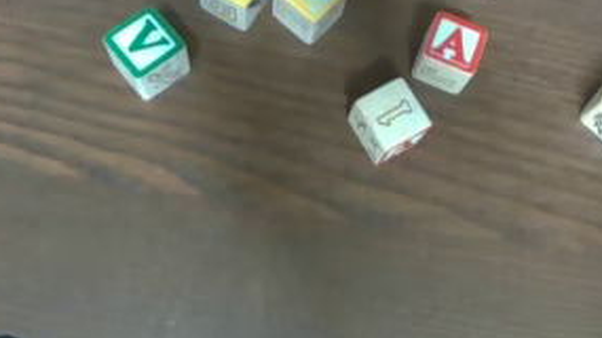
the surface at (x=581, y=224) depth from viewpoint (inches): 14.4
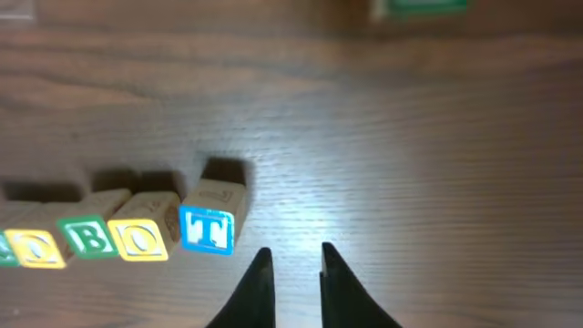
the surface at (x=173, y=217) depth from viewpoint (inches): 7.0
